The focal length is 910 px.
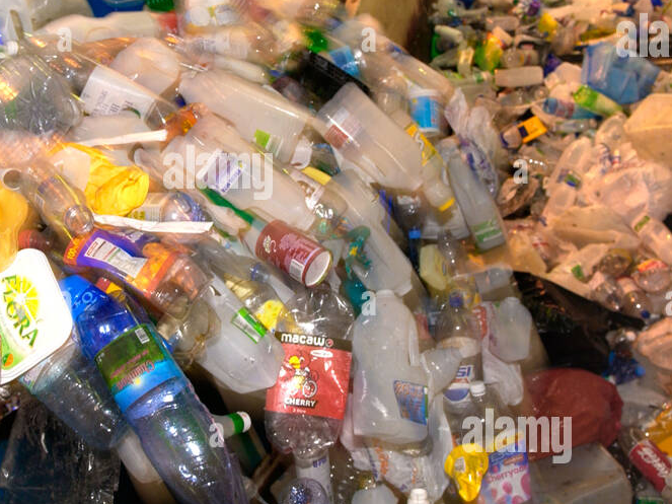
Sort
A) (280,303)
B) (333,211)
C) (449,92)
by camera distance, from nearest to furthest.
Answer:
(280,303) < (333,211) < (449,92)

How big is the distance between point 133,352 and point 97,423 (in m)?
0.20

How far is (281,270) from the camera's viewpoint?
2103 mm

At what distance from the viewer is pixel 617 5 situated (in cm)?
477

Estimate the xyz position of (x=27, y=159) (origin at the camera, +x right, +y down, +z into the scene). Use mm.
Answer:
(-727, -218, 2081)

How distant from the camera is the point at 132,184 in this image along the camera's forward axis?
6.53 ft

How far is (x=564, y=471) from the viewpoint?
271 centimetres

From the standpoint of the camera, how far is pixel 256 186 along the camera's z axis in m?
2.26

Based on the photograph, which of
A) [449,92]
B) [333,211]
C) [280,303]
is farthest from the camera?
[449,92]

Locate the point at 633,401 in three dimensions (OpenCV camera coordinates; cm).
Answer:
(94, 47, 307)

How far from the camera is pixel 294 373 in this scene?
197cm

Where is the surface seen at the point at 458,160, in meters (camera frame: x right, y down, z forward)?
(0.41, -0.31, 3.18)

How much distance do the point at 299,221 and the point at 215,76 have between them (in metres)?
0.58

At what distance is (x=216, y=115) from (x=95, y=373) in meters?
0.97

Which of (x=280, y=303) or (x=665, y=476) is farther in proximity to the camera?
(x=665, y=476)

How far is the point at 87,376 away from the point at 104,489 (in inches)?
10.1

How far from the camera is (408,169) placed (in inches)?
111

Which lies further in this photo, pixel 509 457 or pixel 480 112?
pixel 480 112

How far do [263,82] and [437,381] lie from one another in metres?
1.03

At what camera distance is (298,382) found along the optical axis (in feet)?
6.46

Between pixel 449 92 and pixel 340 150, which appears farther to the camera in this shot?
pixel 449 92

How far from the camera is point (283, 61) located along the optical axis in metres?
2.90

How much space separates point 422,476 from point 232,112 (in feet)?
3.61
